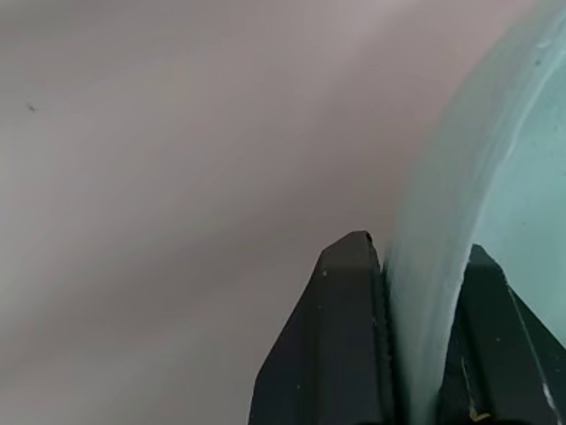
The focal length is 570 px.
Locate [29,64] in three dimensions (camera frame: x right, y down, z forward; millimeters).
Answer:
(-47, -28, 110)

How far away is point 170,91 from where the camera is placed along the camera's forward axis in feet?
0.39

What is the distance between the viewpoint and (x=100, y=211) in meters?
0.11

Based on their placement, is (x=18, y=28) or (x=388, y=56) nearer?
(x=18, y=28)

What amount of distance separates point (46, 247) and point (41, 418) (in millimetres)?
29

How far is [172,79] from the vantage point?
120 mm

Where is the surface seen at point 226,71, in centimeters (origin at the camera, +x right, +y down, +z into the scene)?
(-1.2, -3.1, 12.4)

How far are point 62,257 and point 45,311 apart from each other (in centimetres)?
1.0

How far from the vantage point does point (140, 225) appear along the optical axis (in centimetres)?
11.3

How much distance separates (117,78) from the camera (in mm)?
116

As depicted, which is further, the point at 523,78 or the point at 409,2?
the point at 409,2

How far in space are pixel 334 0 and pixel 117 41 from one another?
54 millimetres

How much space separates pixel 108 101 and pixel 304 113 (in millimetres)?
42

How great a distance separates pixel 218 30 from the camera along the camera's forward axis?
0.12 metres

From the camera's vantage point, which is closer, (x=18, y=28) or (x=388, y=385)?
(x=388, y=385)

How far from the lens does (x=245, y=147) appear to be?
0.12 metres

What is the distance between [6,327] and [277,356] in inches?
2.37

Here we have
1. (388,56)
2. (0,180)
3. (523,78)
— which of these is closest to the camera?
(523,78)

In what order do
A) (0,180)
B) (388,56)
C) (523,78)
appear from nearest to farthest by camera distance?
(523,78)
(0,180)
(388,56)

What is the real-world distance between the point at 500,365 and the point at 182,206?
2.87 inches

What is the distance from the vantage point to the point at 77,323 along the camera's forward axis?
0.351 feet

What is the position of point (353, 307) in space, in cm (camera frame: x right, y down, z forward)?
(0.9, 1.1, 6.8)

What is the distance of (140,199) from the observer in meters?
0.11
